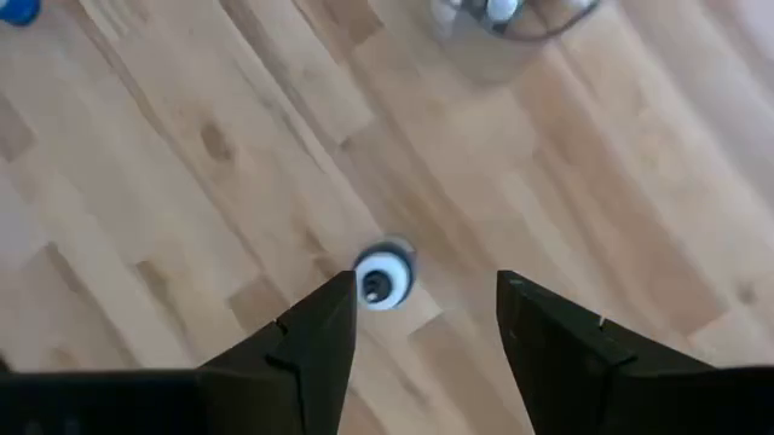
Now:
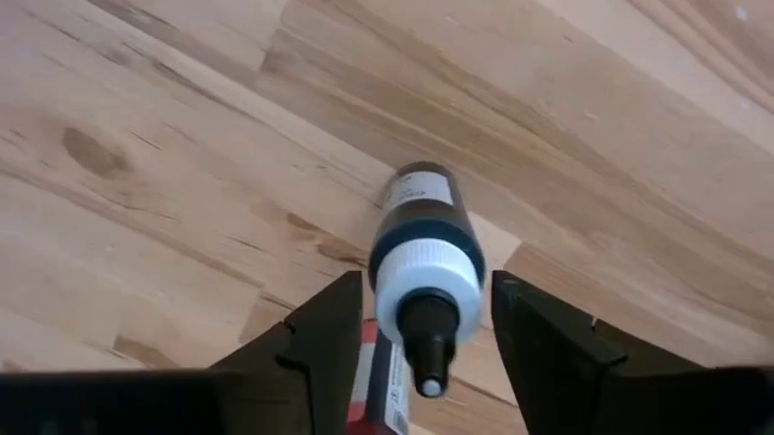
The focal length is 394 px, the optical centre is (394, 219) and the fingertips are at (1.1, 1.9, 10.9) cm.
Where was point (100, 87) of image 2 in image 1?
[246, 113]
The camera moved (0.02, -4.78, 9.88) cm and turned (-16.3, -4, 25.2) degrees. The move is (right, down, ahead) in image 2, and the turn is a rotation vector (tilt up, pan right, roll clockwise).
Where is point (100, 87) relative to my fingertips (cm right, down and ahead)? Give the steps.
In image 1: (246, 113)
Lens distortion: small
Corrected for the turn = (246, 113) rotated by (16.3, 4, -25.2) degrees = (205, 65)
Parallax in x = 205 - 100 = 105 px
Pixels from centre = 205 - 394 = -189 px
Depth = (focal length * move right - pixels from centre * move ahead) / parallax = (394 * 0.02 - (-189) * 9.88) / 105 = (7.88 - (-1867.32)) / 105 = 1875.2 / 105 = 17.9 cm
Right of the camera ~ -13.5 cm
Down from the camera ~ -6.1 cm
Offset = (right, down, depth) - fingertips = (-13.5, -6.1, 17.9) - (1.1, 1.9, 10.9) = (-14.6, -8.0, 7.0) cm
Between the fingers? no
